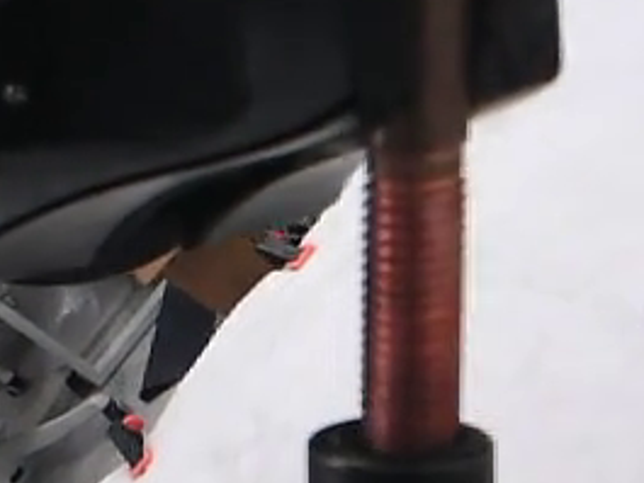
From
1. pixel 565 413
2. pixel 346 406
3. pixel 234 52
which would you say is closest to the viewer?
pixel 234 52

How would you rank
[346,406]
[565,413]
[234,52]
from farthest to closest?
[346,406]
[565,413]
[234,52]

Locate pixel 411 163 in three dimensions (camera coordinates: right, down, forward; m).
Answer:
(0.008, -0.007, 0.100)

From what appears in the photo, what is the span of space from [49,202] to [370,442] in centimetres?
5.1

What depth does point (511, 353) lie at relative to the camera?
1.632ft

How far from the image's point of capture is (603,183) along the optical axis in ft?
1.73

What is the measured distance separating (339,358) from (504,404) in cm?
13.4

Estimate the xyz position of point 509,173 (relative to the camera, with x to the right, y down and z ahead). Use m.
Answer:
(0.094, -0.034, 0.594)

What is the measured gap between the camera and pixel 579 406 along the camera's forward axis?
44.5 cm

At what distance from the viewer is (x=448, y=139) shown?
0.10m

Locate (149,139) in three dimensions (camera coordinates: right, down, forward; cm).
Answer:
(-1.8, -1.1, 12.9)

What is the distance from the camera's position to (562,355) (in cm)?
47.2

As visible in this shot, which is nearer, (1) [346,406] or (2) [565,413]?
(2) [565,413]

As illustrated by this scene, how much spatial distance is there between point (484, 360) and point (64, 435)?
2017mm

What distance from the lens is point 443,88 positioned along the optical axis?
9.9 centimetres

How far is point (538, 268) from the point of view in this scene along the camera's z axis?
20.59 inches

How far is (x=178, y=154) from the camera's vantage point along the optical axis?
0.13 m

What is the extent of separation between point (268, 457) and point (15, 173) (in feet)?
1.51

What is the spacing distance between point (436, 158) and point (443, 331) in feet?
0.05

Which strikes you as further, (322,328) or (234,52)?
(322,328)

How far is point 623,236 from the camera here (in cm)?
49.3

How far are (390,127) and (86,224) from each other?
0.188 feet
